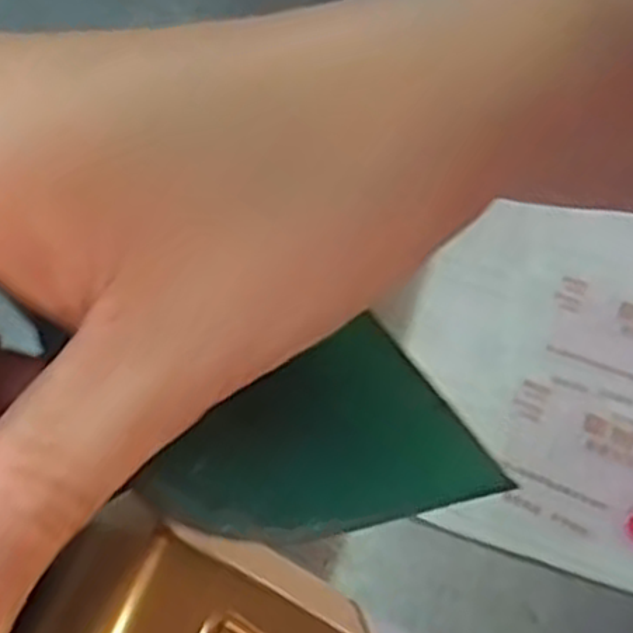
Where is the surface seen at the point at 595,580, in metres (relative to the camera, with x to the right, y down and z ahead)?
(0.103, 0.098, 0.384)

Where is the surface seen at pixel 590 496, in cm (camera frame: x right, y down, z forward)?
(10.8, 7.0, 40.3)

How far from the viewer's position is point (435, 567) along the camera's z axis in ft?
1.268

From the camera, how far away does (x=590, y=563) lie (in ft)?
1.271

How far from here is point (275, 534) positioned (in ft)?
0.506

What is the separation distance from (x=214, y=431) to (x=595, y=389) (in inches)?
12.53

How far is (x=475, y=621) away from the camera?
1.233 feet

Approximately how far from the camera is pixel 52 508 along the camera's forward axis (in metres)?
0.135

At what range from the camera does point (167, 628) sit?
0.150m

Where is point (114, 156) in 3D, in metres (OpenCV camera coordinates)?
(-0.027, -0.022, 0.124)

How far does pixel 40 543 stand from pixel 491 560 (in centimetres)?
28.0

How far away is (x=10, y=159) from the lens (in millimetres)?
119

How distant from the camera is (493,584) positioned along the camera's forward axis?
1.261ft

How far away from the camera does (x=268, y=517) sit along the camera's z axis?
153mm

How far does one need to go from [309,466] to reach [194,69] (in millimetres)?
67

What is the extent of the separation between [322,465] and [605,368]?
314 millimetres
